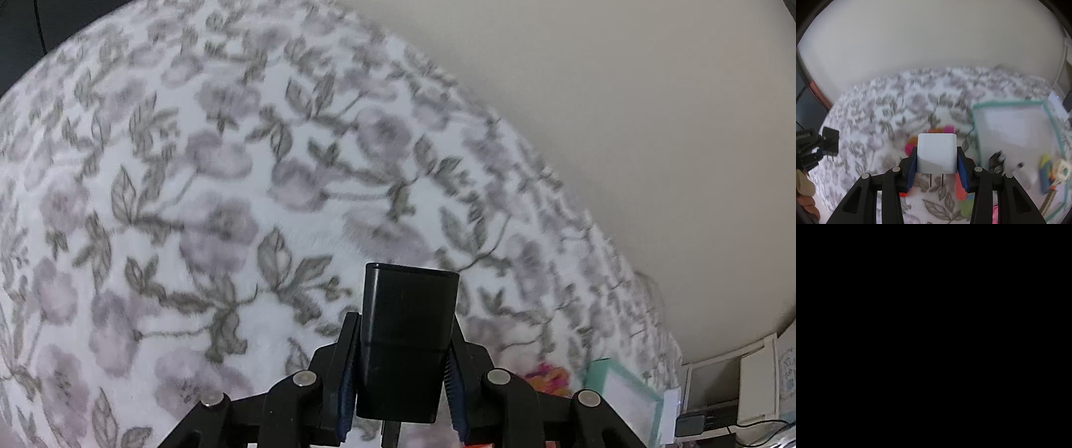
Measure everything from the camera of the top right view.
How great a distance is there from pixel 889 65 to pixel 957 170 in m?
0.517

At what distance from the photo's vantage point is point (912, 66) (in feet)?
1.368

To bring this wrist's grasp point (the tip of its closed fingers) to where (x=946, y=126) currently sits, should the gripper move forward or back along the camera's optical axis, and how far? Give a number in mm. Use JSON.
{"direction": "forward", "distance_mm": 92}

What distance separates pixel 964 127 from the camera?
0.219m

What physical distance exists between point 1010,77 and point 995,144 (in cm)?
27.3

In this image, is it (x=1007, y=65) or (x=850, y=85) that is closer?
(x=1007, y=65)

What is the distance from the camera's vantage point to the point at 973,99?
0.840ft

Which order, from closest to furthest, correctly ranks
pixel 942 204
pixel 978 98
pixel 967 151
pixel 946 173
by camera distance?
pixel 946 173 → pixel 942 204 → pixel 967 151 → pixel 978 98

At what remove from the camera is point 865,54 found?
1.235ft

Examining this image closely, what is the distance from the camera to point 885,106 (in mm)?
312

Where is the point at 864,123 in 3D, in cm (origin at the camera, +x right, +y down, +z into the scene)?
(-23.1, 0.7, 29.1)

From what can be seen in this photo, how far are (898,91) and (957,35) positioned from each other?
0.297 metres

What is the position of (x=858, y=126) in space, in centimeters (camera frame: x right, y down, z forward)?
(-26.1, 1.9, 29.0)

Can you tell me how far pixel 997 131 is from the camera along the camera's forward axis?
0.640ft

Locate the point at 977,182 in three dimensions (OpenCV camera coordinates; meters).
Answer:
(0.030, 0.045, 0.064)

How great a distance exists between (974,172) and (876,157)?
0.759 feet

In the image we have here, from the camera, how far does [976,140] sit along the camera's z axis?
0.199 metres

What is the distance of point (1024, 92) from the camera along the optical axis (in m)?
0.238

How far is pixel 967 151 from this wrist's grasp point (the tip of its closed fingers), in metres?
0.087

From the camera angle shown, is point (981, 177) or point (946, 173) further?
point (946, 173)

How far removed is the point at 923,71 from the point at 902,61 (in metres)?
0.127

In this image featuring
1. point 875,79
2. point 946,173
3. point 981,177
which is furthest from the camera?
point 875,79

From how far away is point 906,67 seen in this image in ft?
1.390

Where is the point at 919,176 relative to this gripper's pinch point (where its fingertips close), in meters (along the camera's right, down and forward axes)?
(-0.032, 0.067, 0.051)

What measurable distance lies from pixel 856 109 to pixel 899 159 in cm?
32.7

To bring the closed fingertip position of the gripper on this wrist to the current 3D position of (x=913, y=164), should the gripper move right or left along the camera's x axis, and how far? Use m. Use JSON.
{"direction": "left", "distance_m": 0.021}

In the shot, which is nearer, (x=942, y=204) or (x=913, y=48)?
(x=942, y=204)
